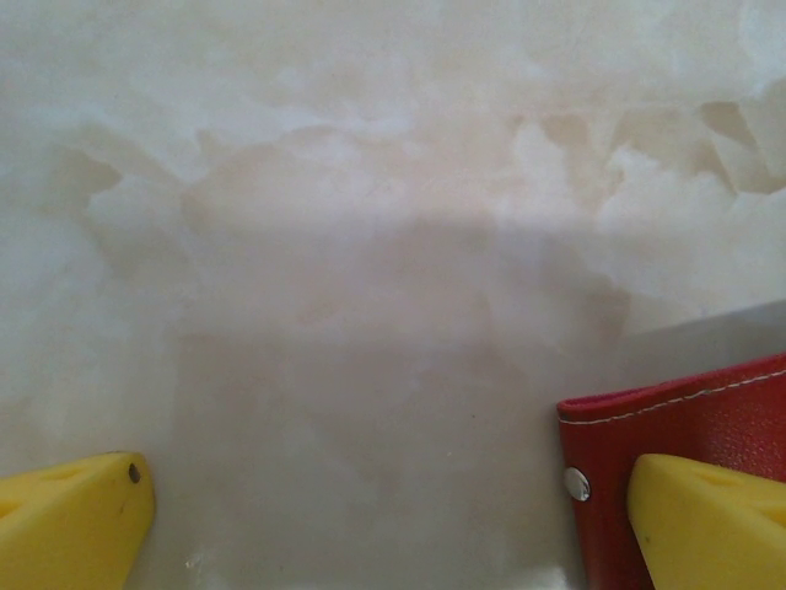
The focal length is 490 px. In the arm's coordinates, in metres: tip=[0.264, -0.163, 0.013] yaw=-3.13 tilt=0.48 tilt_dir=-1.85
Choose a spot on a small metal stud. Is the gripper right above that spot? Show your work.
Small metal stud: pixel (575, 483)
Where the gripper would land: (385, 467)
Error right in the image: about 0.038 m
Error up in the image: about -0.003 m
Image right, in the arm's axes = (cos(yaw), sin(yaw)) = (cos(-3.13), sin(-3.13)) = (-1.000, -0.012)
Image up, in the arm's axes = (-sin(yaw), cos(yaw)) = (0.012, -1.000)
Move = error right * image right + error up * image up = 0.038 * (-1.000, -0.012) + (-0.003) * (0.012, -1.000) = (-0.038, 0.003) m
Target = tip + move = (0.264, -0.163) + (-0.038, 0.003) = (0.226, -0.160) m
Distance to move = sqrt((-0.038)^2 + 0.003^2) = 0.038 m
Lined up (within 0.02 m)? 0.038 >= 0.02, so no
